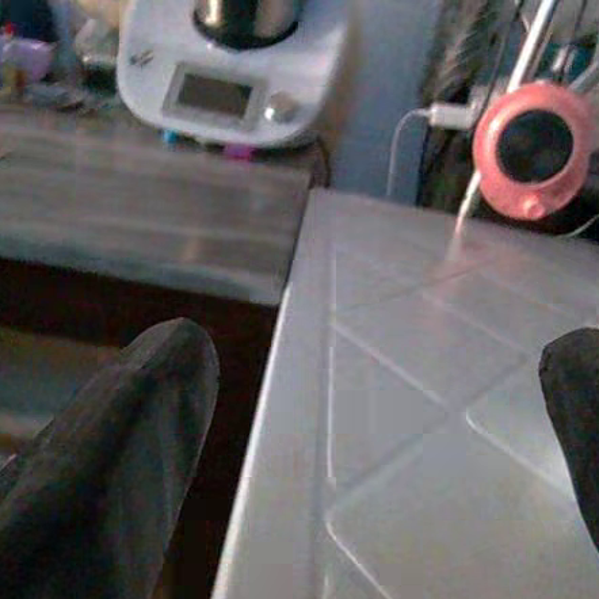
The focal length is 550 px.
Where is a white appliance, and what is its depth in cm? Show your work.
Location: (198, 88)
Edge pixels: (118, 73), (336, 73)
Apparent size = 336 - 118 = 218 px
Actual size ~ 29.0 cm
Distance = focal length * actual size / apparent size = 550 * 29.0 / 218 = 73.2 cm
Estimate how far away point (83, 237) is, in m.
0.387
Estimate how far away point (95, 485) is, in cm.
6.0
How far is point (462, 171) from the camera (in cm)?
76.4
